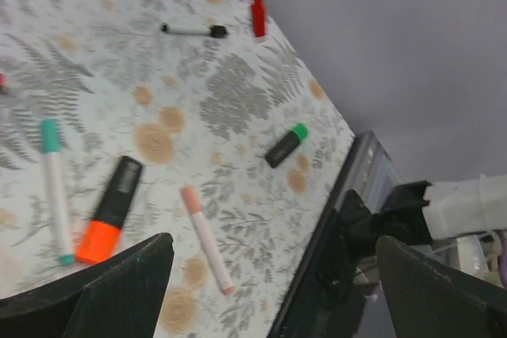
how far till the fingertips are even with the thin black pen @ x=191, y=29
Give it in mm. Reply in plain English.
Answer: 377 millimetres or so.
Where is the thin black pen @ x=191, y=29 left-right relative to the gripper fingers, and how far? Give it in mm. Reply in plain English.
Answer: Roughly 113 millimetres to the left.
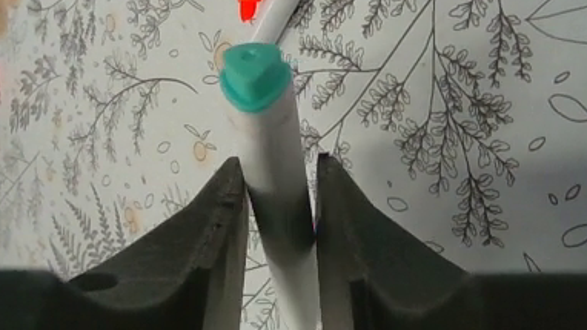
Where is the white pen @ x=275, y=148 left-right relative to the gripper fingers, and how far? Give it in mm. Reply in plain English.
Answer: Roughly 1 millimetre to the left.
